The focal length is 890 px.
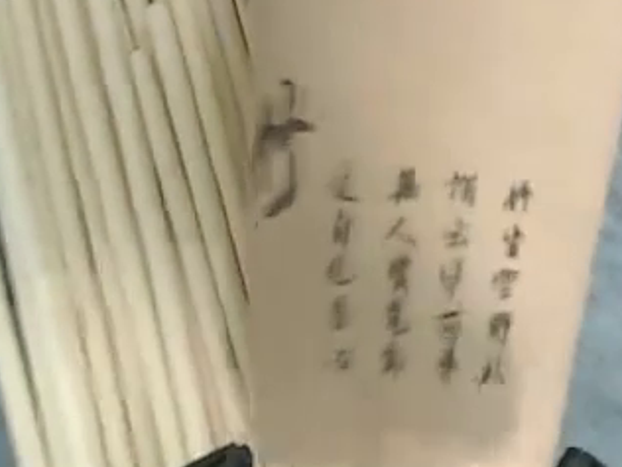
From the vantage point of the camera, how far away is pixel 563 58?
14.2cm

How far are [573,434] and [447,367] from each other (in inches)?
2.92

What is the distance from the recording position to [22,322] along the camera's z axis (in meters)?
0.19

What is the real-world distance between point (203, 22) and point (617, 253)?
107 mm

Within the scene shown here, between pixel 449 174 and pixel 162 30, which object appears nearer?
pixel 449 174

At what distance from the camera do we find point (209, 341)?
7.42 inches

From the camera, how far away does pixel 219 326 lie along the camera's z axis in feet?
0.62

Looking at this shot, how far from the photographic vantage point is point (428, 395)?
0.14 metres

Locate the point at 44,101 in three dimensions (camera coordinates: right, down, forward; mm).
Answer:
(-58, -28, 195)

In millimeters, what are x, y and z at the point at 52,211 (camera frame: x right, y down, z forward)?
(-55, -5, 191)

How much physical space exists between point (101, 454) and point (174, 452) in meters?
0.01

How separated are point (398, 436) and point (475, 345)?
0.062 ft

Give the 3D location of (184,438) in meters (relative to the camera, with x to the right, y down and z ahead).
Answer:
(-0.027, 0.043, 0.185)

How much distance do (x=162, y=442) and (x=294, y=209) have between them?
0.07 meters

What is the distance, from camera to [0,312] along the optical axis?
0.614ft

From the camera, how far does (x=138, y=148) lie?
0.19m

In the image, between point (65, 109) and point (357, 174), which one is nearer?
point (357, 174)

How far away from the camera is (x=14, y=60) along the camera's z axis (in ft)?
0.64

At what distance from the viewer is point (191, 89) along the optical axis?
20.0 centimetres

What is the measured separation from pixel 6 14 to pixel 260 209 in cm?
8.9
